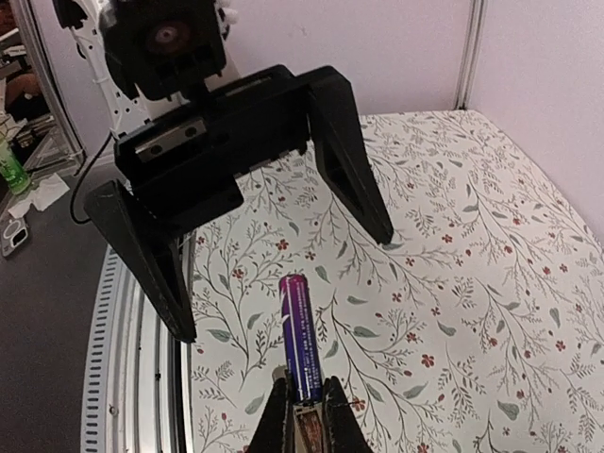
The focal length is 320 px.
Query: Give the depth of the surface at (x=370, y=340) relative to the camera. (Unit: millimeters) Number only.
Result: 358
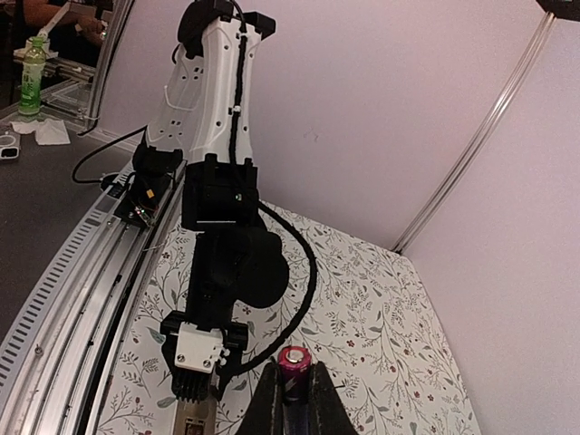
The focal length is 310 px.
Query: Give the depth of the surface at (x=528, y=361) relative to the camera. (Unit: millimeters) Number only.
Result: 463
